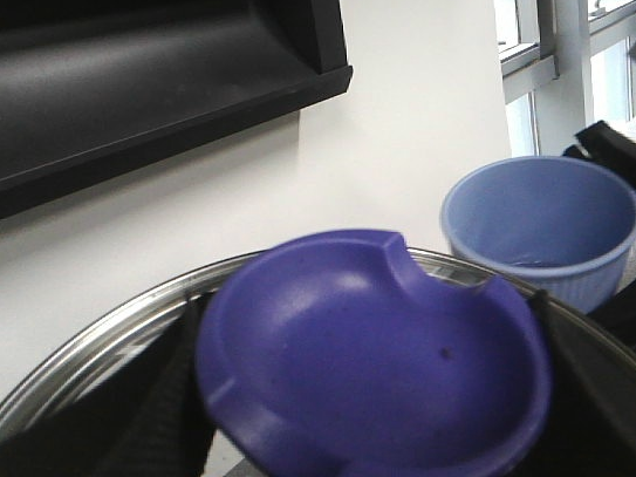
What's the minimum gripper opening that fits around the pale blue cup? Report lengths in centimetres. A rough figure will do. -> 8
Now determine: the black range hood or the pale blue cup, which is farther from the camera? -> black range hood
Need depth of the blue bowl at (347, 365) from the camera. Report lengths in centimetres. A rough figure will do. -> 9
